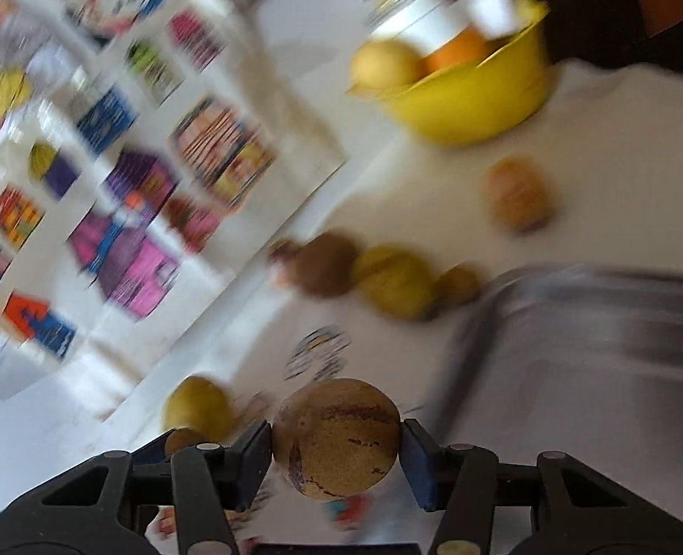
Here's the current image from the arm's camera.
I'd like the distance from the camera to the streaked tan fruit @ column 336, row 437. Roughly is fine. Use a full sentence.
The distance from the camera to the streaked tan fruit @ column 336, row 437 is 12 cm.
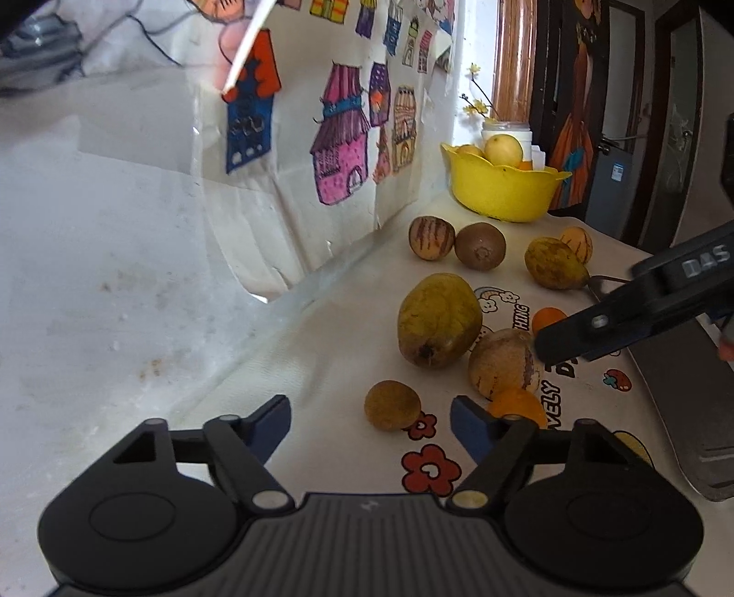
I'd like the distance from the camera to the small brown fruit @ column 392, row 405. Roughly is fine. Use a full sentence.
The distance from the camera to the small brown fruit @ column 392, row 405 is 17 cm.
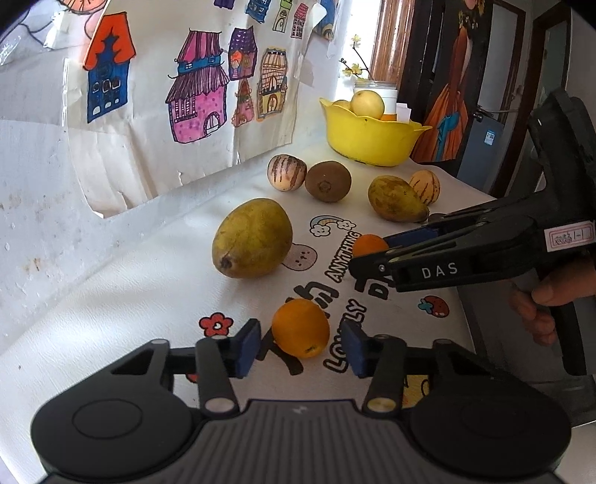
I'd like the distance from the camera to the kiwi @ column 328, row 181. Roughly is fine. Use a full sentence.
The distance from the camera to the kiwi @ column 328, row 181 is 31 cm.
